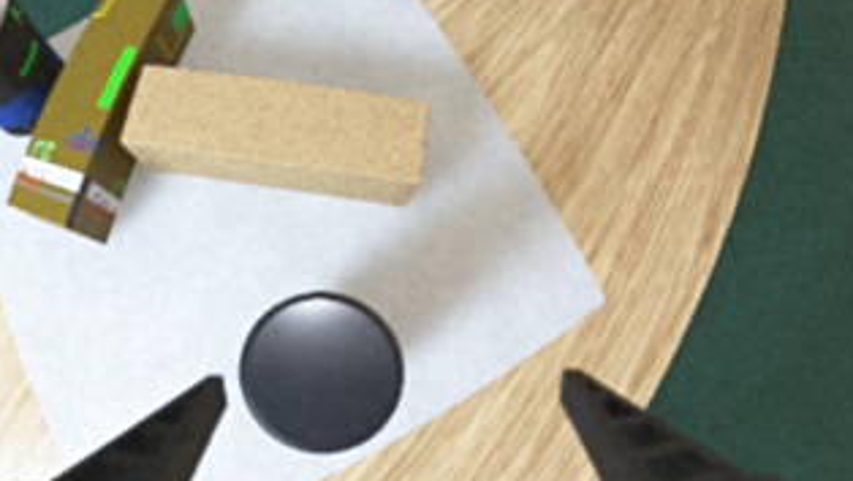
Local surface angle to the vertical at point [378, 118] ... 90 degrees
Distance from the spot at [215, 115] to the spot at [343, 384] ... 6.7 in
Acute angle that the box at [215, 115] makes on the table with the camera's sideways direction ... 6 degrees
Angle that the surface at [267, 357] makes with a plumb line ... 90 degrees
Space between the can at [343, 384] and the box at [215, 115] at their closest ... 2.8 in
